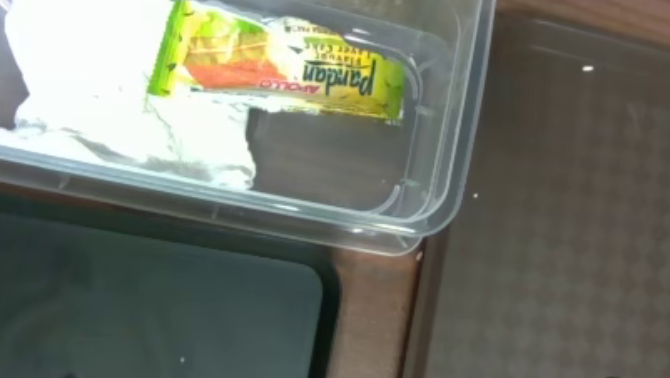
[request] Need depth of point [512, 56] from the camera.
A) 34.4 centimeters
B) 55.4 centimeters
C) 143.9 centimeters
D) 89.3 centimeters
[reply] A) 34.4 centimeters
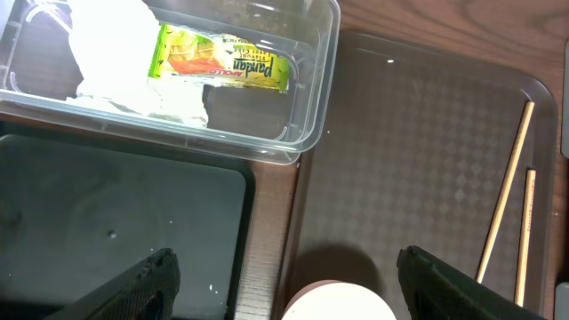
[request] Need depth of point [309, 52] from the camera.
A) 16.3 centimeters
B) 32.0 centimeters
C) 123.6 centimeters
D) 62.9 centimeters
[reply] B) 32.0 centimeters
